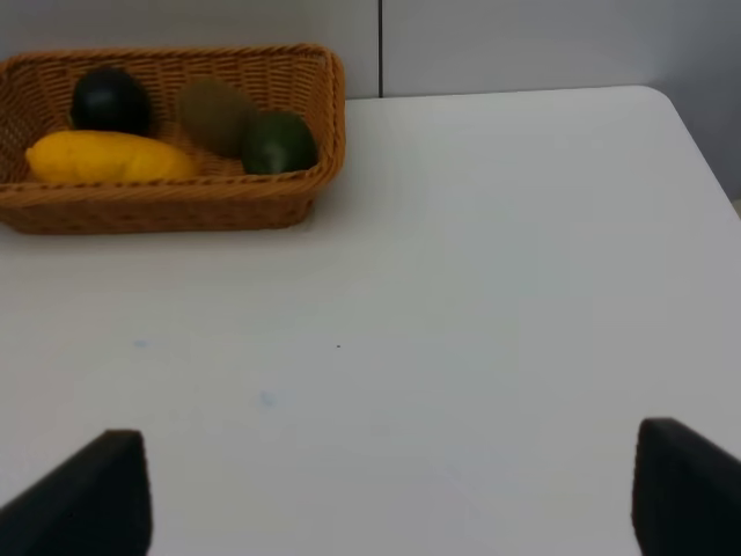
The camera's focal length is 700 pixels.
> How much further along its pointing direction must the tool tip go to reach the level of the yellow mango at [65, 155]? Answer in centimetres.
38.6 cm
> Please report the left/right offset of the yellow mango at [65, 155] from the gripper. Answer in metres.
0.214 m left
